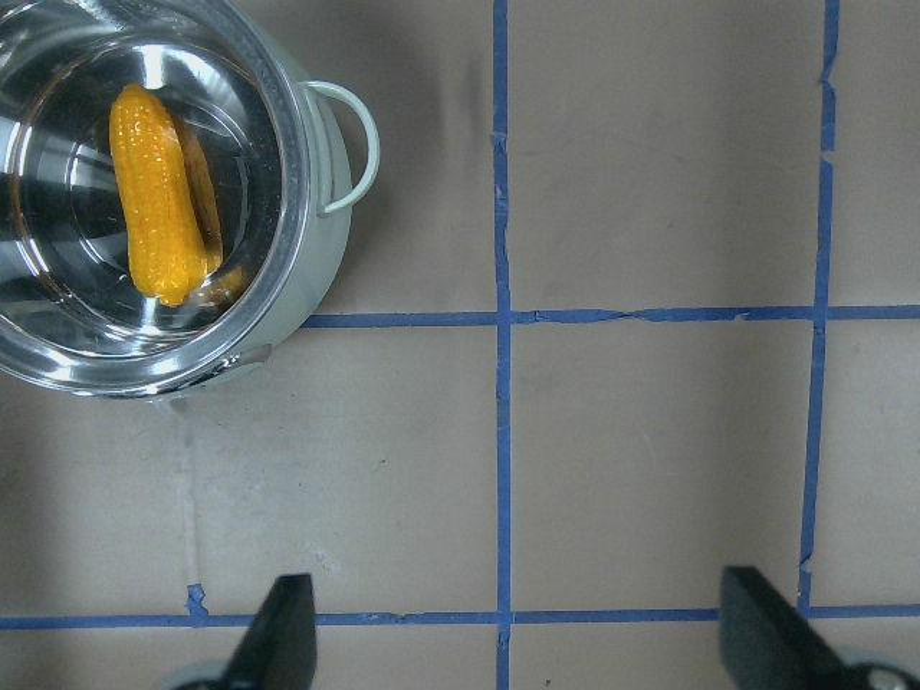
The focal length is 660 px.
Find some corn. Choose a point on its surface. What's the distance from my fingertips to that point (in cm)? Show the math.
Where the fingertips would meet: pixel (513, 590), depth ~ 16.0 cm
Corn: pixel (170, 259), depth ~ 41.0 cm
Forward = object depth - fingertip depth = 41.0 - 16.0 = 25.0 cm
Right of the fingertips ~ -19.5 cm
Down from the fingertips ~ -11.0 cm
Distance = sqrt(forward**2 + right**2 + down**2) = sqrt(25.0**2 + (-19.5)**2 + (-11.0)**2) = 33.6 cm
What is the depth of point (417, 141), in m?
0.479
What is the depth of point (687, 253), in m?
0.488
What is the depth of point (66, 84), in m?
0.417
